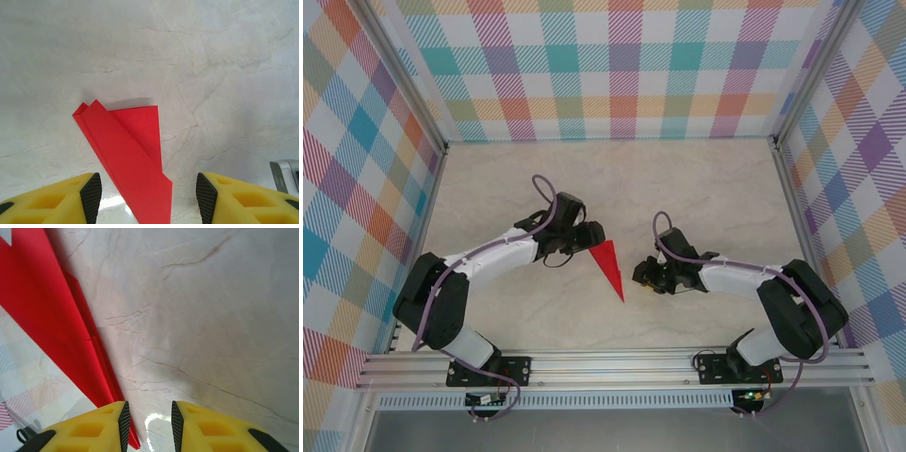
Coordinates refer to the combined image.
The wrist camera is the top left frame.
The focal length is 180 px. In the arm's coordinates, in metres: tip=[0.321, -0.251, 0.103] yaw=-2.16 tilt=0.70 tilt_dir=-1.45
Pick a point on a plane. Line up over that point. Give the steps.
Plane: at (135, 154)
Going straight down, the gripper lands at: (96, 150)
Gap right in the picture ≈ 0.036 m
Gap up in the picture ≈ -0.007 m
Picture right, in the arm's axes = (cos(yaw), sin(yaw)) = (cos(-2.16), sin(-2.16)) = (-0.556, -0.831)
Picture up, in the arm's axes = (-sin(yaw), cos(yaw)) = (0.831, -0.556)
Move = gap right · picture right + gap up · picture up = 0.036 · (-0.556, -0.831) + (-0.007) · (0.831, -0.556) = (-0.026, -0.026) m
Target = tip + move = (0.321, -0.251) + (-0.026, -0.026) = (0.295, -0.277) m
Distance to move = √((-0.026)² + (-0.026)²) = 0.037 m
Lined up before moving (within 0.02 m)? 0.037 ≥ 0.02, so no
